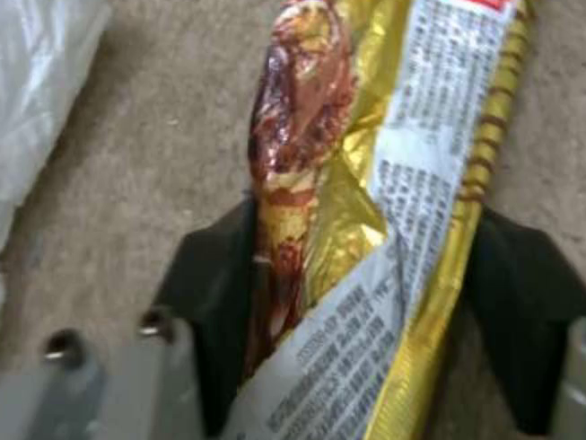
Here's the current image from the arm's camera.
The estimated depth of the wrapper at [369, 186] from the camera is 0.118 meters.
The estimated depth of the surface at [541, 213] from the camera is 0.128 meters.
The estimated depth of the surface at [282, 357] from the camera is 0.108 meters.
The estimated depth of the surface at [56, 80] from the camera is 0.153 meters.
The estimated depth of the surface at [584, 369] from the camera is 0.075 meters.
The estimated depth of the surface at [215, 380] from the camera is 0.089 meters.
